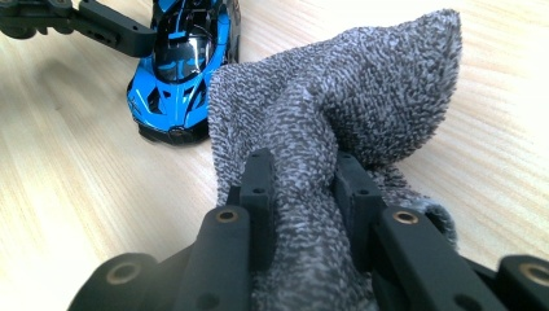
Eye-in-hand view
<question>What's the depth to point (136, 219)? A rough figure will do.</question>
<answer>15 cm.</answer>
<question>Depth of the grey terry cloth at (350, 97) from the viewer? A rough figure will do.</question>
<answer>9 cm.</answer>
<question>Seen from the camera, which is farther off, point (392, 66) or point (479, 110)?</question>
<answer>Point (479, 110).</answer>
